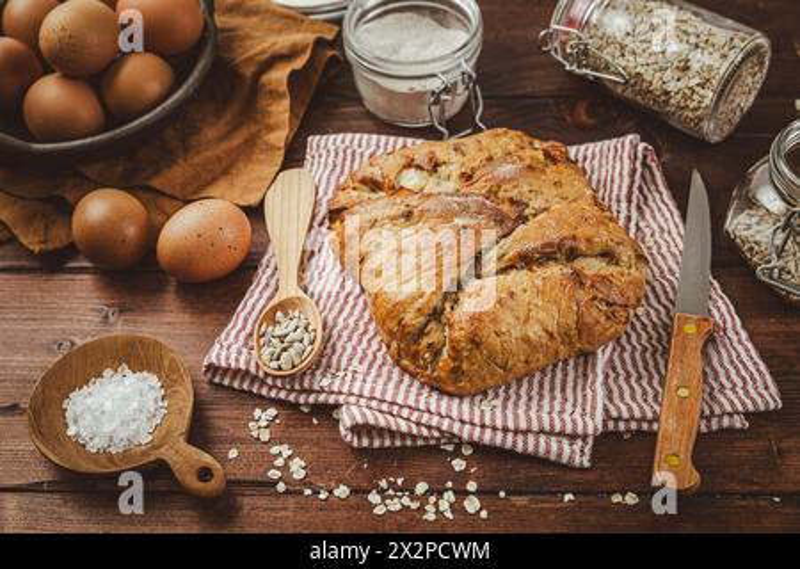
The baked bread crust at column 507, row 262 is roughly 19 cm across.
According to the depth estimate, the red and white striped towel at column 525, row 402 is 82 cm from the camera.
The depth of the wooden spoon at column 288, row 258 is 90 cm.
